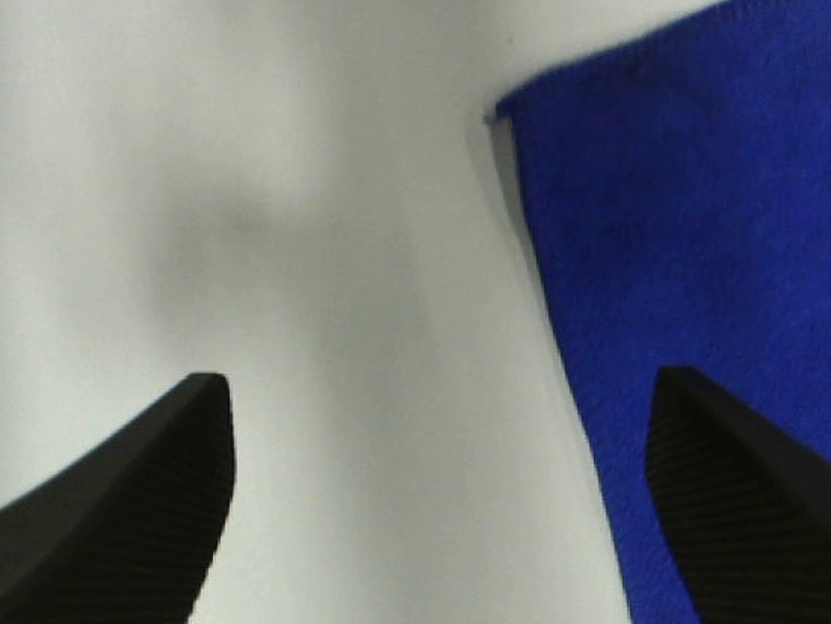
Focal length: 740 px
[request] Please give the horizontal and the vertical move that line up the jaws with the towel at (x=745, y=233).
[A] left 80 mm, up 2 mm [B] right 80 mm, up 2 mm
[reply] B
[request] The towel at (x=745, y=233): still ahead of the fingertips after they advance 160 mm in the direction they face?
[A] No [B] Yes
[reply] A
